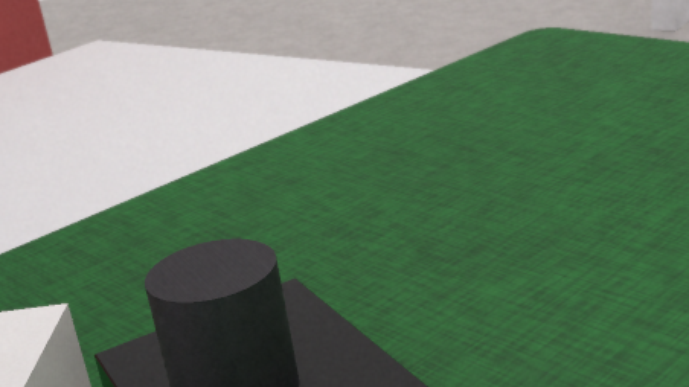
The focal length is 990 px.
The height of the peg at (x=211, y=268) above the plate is 3.7 cm.
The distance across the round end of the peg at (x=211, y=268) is 3.2 cm.
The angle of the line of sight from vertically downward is 67°.
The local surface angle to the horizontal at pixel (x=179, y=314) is 90°.
